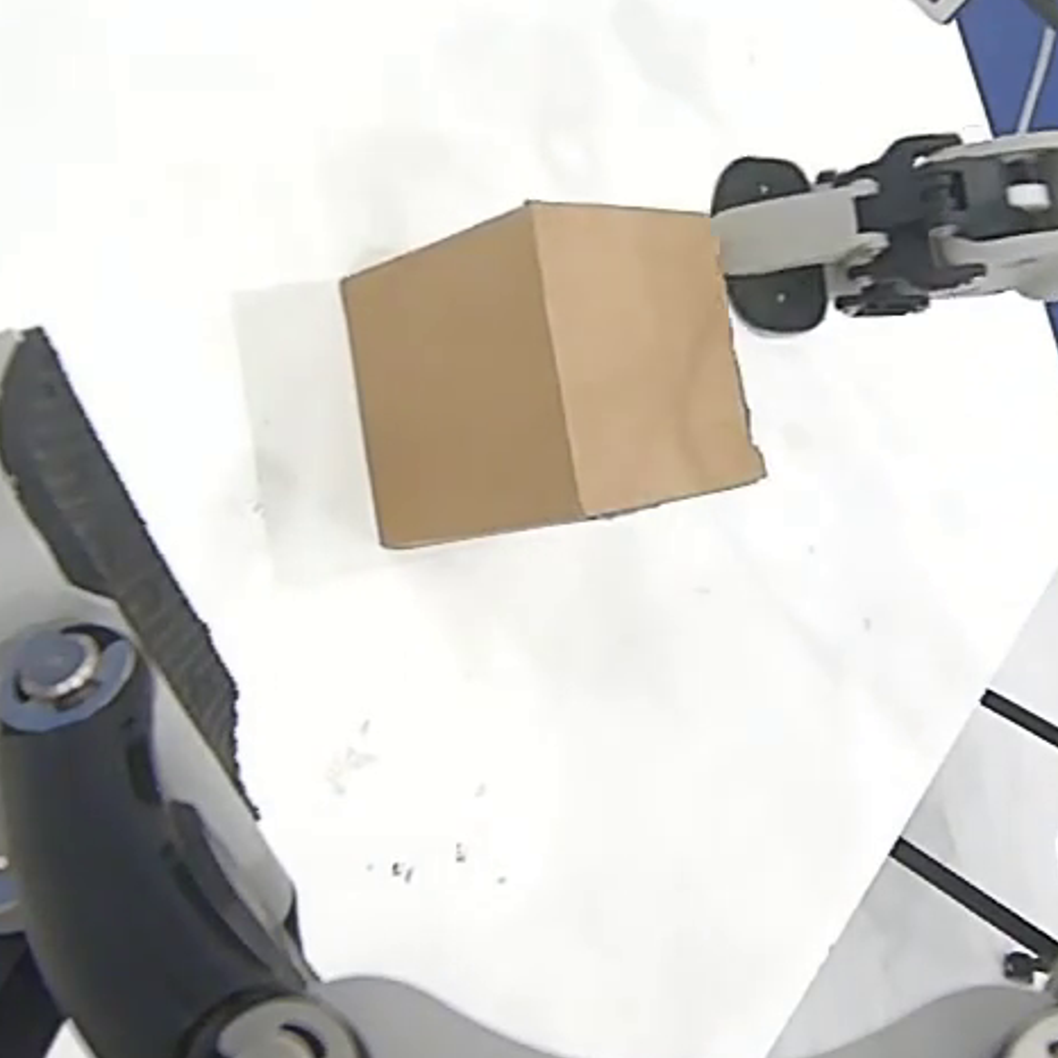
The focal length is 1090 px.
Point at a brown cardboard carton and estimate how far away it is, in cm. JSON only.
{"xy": [543, 366], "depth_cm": 26.9}
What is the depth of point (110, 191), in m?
0.27
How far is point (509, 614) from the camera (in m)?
0.35
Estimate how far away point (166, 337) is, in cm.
27.4
